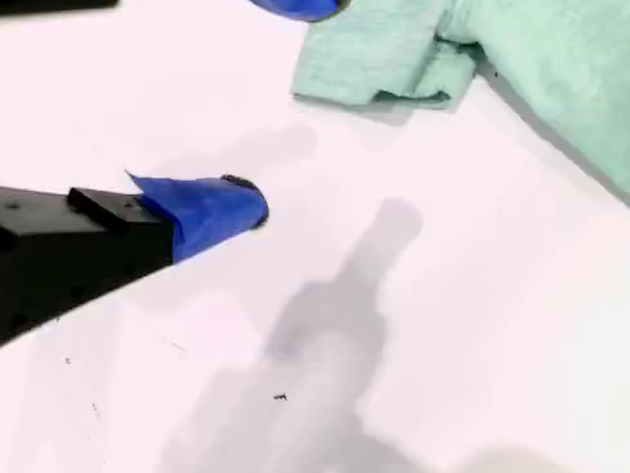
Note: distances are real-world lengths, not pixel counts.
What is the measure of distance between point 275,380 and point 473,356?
2.68 inches

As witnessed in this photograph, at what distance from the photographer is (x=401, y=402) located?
0.522 ft

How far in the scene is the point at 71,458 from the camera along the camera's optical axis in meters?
0.241

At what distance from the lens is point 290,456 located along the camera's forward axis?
0.177 metres

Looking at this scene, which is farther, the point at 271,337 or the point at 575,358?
the point at 271,337

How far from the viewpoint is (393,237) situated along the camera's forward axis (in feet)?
0.549

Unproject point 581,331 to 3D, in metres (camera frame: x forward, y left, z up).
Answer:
(0.135, -0.064, -0.025)

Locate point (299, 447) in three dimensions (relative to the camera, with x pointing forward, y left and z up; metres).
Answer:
(0.175, 0.005, -0.072)

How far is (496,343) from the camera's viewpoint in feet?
0.480

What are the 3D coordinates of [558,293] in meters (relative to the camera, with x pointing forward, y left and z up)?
(0.139, -0.060, -0.015)

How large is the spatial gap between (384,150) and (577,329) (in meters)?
0.079

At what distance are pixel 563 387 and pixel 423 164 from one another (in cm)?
7.6

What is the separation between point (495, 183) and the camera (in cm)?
15.2

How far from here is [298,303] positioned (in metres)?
0.185

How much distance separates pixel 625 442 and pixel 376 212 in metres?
0.089

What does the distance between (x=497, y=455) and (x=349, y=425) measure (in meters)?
0.043

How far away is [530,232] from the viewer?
0.475 ft

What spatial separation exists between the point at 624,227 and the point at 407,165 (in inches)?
2.42

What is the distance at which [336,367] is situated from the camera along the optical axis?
17.3 cm

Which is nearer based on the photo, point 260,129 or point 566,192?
point 566,192
